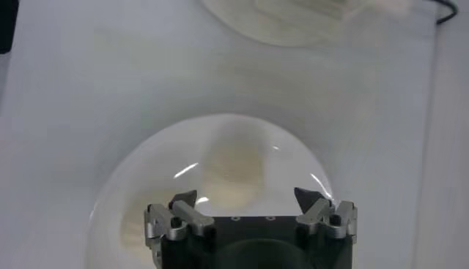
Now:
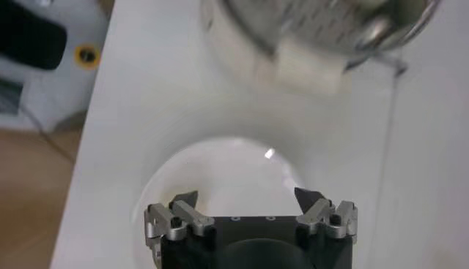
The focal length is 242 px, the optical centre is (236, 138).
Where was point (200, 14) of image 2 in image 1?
out of view
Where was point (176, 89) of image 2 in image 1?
[142, 50]
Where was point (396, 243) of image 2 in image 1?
[446, 241]
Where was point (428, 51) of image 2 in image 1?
out of view
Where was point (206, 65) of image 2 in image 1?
[183, 14]
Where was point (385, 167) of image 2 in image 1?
[428, 145]
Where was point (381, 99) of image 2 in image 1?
[419, 57]
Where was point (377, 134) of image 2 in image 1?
[415, 103]
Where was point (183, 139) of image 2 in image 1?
[156, 121]
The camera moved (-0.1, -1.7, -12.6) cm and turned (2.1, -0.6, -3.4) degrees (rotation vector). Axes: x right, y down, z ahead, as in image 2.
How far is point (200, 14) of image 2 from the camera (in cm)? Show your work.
Match in image 1: out of view, so can't triangulate
Depth by eye ≈ 43.6 cm
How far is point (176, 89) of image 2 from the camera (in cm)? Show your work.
Match in image 1: (142, 50)
Lens distortion: small
Corrected for the turn = (142, 50) rotated by (-2.1, 0.6, 3.4) degrees = (151, 55)
Shift in y = 55 - 89 = -34 px
Pixels from centre = 55 - 138 = -83 px
Depth = (focal length * move down - pixels from centre * move ahead) / shift = (242 * (-1.7) - (-83) * (-12.6)) / (-34) = (-411.4 - 1045.8) / (-34) = -1457.2 / (-34) = 42.9 cm
